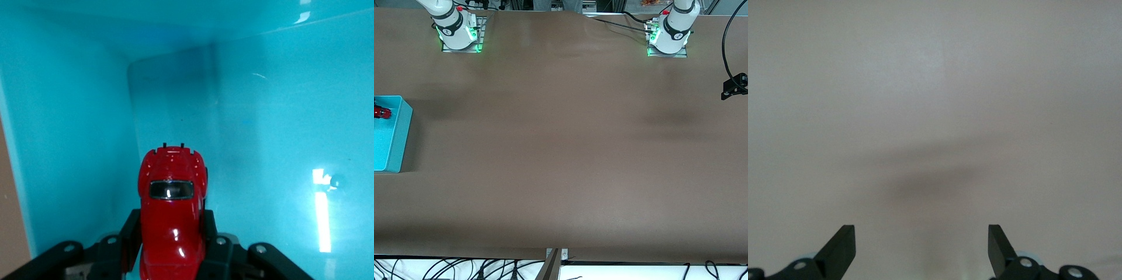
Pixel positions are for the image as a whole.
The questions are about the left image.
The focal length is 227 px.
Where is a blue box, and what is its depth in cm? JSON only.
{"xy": [70, 129], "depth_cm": 13.9}
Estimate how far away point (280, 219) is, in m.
0.186
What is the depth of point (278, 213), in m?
0.185
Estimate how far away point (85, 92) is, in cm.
15.2
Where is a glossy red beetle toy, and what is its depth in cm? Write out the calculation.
Position in the image: (171, 216)
Edges: (140, 212), (203, 212)
Span in pixels = 203 - 140 = 63 px
True span ≈ 3.7 cm
Distance = focal length × true span / span in pixels = 227 × 3.7 / 63 = 13.3 cm
